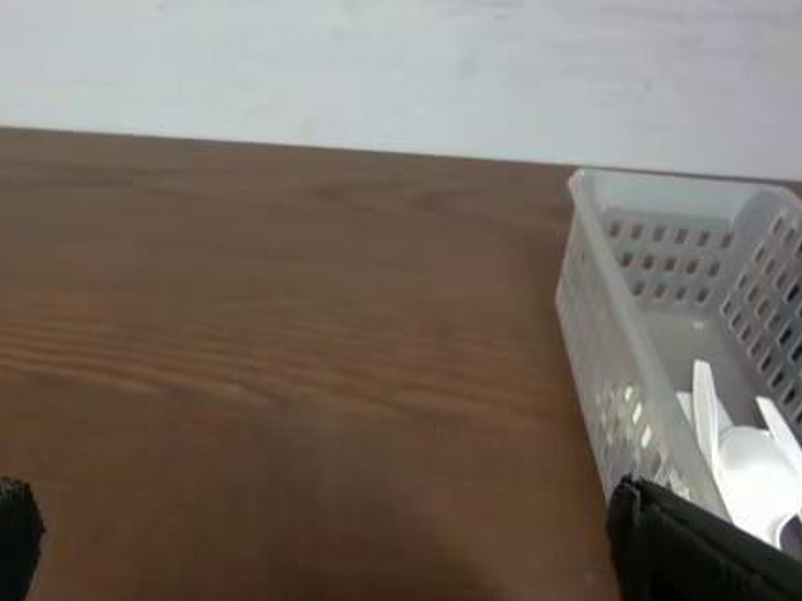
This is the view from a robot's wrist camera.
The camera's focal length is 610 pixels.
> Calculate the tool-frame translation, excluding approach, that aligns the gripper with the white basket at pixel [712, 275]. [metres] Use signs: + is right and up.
(0.251, -0.084)
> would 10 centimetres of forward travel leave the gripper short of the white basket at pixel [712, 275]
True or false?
true
